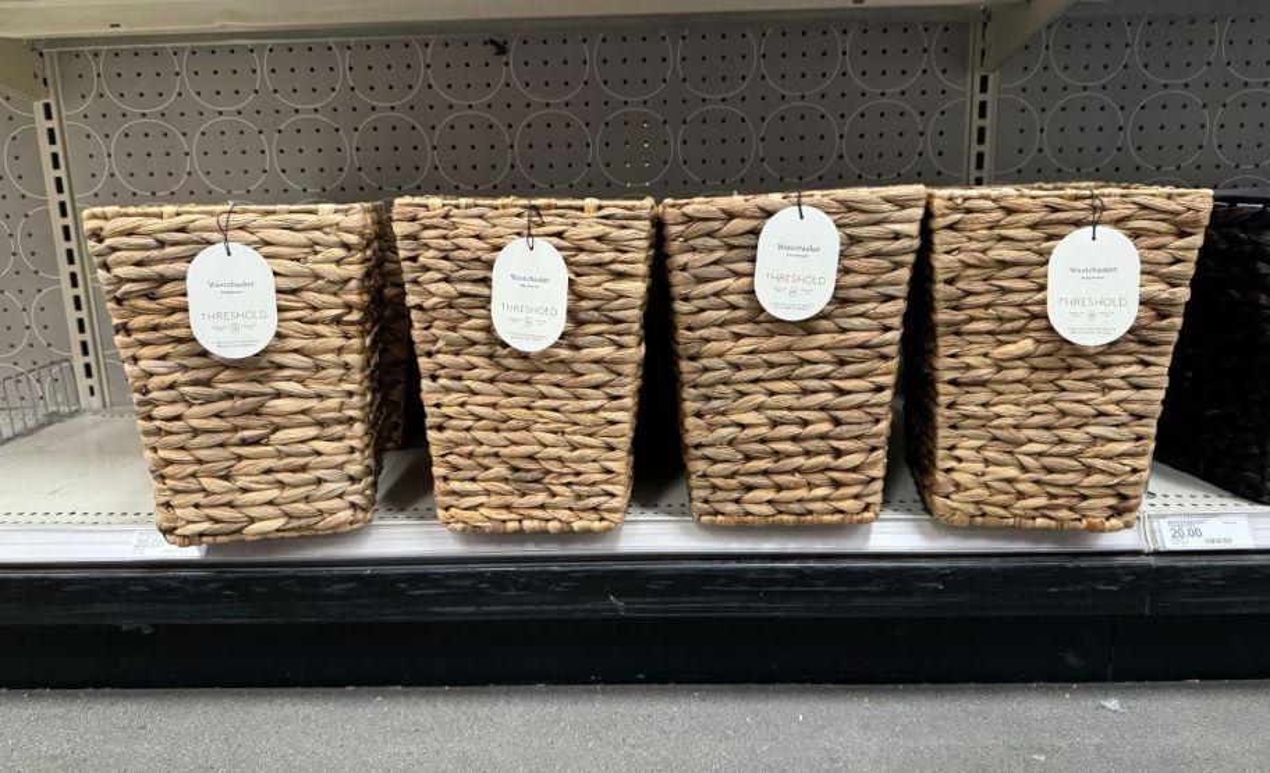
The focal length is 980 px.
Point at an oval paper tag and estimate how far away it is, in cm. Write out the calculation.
Location: (1093, 286)
Edges: (1085, 346), (1100, 226)
Size in the image = sqrt((1100 - 1085)^2 + (346 - 226)^2) = 121 px
Physical size: about 10.1 cm
Depth = focal length * physical size / size in the image = 980 * 10.1 / 121 = 81.8 cm
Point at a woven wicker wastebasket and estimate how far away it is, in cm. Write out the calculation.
Location: (1025, 373)
Edges: (1000, 524), (1081, 184)
Size in the image = sqrt((1081 - 1000)^2 + (524 - 184)^2) = 350 px
Physical size: about 30.2 cm
Depth = focal length * physical size / size in the image = 980 * 30.2 / 350 = 84.6 cm
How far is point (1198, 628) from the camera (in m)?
0.98
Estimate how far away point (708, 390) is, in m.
0.86
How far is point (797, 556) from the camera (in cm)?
91.2
